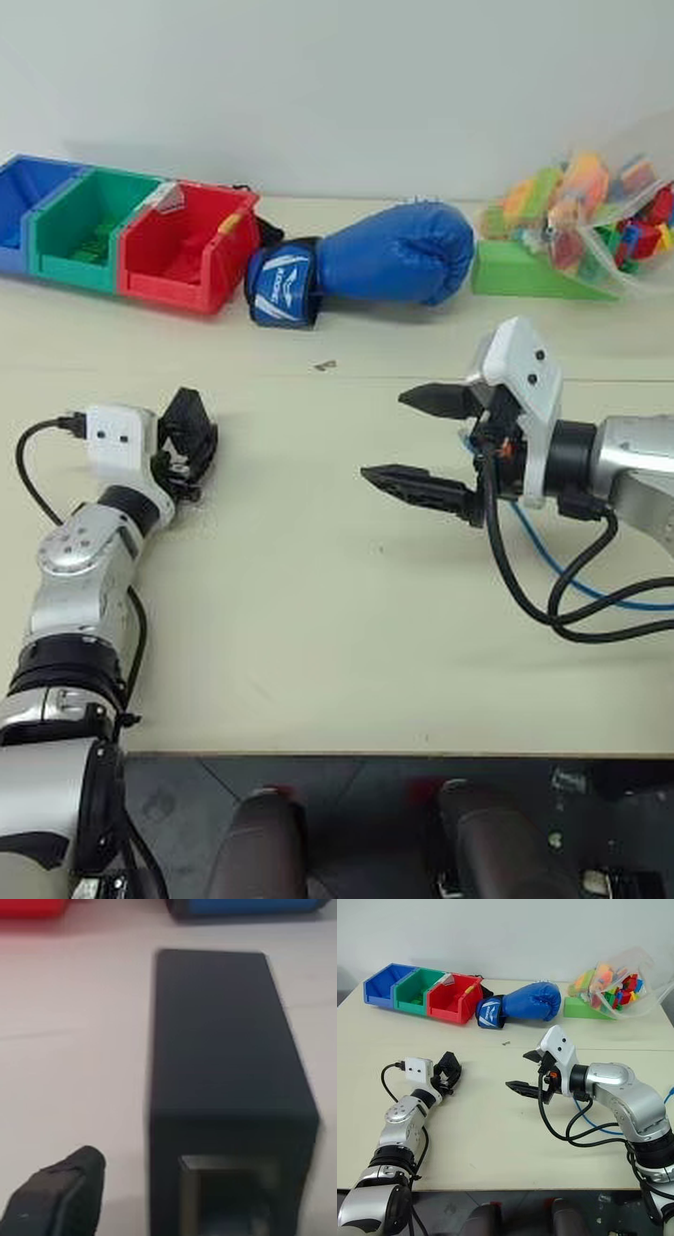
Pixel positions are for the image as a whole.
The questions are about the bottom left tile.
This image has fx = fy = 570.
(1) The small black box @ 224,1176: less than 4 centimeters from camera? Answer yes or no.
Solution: no
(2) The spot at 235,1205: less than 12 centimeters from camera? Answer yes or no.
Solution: yes
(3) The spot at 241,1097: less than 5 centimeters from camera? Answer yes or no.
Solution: no
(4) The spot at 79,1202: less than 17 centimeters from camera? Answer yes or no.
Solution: yes
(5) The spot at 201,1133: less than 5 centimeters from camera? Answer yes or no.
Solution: no
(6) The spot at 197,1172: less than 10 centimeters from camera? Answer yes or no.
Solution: yes
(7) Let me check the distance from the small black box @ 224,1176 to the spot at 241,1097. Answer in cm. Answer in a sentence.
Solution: I'd say 1.1 centimeters.
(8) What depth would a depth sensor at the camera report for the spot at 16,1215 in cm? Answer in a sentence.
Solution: It's roughly 7.4 centimeters from the lens.
